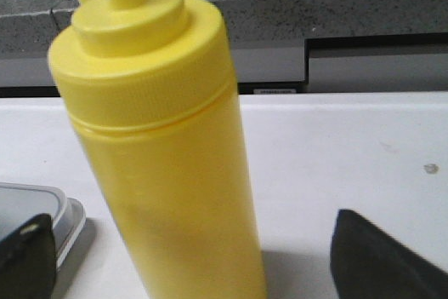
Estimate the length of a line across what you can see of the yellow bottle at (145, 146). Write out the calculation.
Actual span ~ 5.5 cm
Edges: (92, 168), (238, 109)
Span in pixels = sqrt((238 - 92)**2 + (168 - 109)**2) = 157 px
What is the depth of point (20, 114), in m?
0.44
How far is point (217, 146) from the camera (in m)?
0.14
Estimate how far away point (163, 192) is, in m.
0.14
